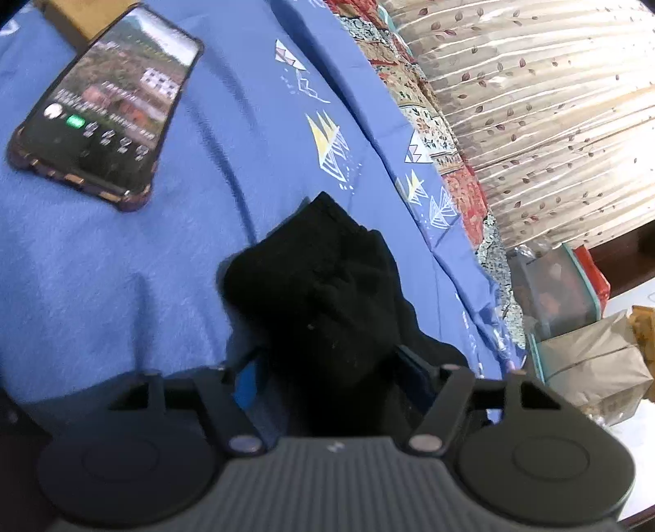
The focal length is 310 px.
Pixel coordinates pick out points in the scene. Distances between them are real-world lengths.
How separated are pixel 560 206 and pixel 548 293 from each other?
1.631 ft

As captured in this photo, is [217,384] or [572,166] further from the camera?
[572,166]

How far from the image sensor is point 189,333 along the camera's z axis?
11.7 cm

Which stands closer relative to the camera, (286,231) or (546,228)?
(286,231)

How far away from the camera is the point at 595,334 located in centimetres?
86.0

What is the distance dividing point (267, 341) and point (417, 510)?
0.372 ft

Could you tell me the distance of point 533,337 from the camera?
3.467ft

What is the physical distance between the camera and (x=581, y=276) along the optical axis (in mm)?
1138

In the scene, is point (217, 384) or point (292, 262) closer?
point (217, 384)

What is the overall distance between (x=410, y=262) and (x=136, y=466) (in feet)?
1.432

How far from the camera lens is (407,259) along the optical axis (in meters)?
0.435

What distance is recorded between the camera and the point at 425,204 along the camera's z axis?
60.7cm

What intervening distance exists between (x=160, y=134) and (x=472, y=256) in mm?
728

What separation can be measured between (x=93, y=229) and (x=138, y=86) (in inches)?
3.42

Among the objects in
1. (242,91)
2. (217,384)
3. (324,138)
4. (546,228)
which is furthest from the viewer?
(546,228)

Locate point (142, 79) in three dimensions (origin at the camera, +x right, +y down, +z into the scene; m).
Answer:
(-0.106, -0.111, 0.114)

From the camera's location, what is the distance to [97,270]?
3.53 inches

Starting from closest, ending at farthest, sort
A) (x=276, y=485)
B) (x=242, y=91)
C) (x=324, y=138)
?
(x=276, y=485) → (x=242, y=91) → (x=324, y=138)

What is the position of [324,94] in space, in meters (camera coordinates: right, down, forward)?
(-0.017, -0.283, 0.401)

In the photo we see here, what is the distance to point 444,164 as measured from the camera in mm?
654

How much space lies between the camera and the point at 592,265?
46.24 inches

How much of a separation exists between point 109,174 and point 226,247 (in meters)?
0.071

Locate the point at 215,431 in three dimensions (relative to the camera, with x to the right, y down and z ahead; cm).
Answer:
(-2.8, 3.6, 6.2)
